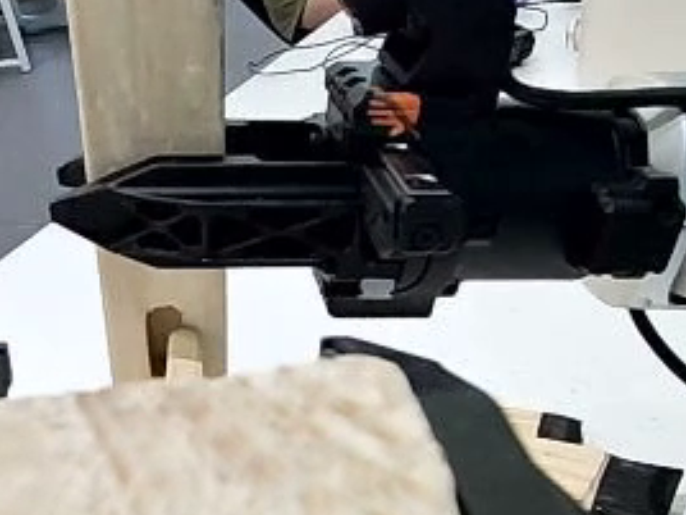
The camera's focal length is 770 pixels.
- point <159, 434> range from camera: 6 centimetres
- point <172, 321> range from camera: 21 centimetres
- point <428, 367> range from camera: 8 centimetres
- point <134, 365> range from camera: 22 centimetres
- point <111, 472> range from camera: 6 centimetres
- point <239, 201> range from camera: 19 centimetres
